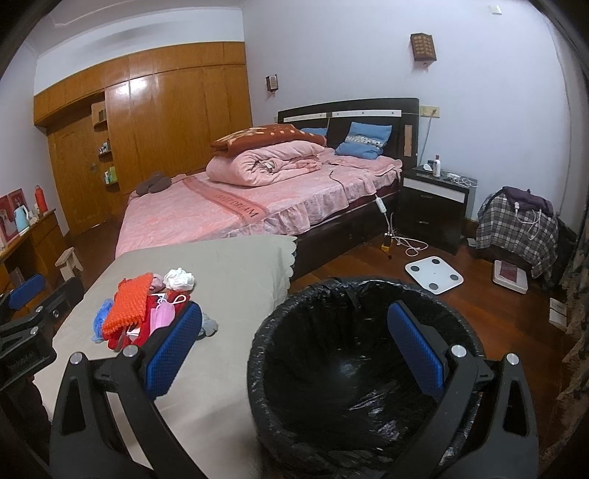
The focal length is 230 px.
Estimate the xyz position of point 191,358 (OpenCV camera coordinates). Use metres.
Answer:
(-0.160, 0.181, 0.290)

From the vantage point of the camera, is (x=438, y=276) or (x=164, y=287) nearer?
(x=164, y=287)

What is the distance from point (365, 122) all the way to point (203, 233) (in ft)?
5.538

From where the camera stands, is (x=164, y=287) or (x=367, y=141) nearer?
(x=164, y=287)

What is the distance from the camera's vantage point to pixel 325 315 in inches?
14.51

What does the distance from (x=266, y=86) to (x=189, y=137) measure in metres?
1.362

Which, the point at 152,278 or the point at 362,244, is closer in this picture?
the point at 152,278

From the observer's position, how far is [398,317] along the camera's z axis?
101mm

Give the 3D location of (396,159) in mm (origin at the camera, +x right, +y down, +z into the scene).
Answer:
(830, -674, 1628)

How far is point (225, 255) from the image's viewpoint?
0.548m

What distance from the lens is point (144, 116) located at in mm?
2284

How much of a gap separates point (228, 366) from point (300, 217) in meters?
0.905

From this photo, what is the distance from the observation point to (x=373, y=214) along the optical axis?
1440mm

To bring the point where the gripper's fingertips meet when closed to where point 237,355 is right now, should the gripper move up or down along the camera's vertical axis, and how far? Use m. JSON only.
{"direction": "down", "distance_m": 0.132}

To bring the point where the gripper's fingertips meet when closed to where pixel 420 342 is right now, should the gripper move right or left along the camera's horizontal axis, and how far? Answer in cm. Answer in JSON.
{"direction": "right", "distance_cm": 5.2}

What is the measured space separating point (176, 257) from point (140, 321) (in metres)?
0.303

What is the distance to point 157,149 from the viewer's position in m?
2.614

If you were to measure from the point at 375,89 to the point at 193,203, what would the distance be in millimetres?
1749

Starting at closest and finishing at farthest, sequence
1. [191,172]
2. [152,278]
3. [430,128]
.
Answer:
[152,278] → [430,128] → [191,172]

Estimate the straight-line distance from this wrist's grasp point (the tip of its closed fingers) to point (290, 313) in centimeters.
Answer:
21.0

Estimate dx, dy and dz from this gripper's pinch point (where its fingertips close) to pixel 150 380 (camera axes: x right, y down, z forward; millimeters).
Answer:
(-54, 15, -71)

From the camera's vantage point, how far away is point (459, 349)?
6.4 cm

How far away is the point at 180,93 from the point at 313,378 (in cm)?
364.4

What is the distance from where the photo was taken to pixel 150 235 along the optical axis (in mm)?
858

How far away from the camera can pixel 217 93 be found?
110.40 inches

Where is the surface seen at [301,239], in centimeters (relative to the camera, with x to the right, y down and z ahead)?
(3.2, -1.1, 114.6)

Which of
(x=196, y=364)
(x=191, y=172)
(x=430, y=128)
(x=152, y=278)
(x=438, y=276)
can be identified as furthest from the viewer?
(x=191, y=172)
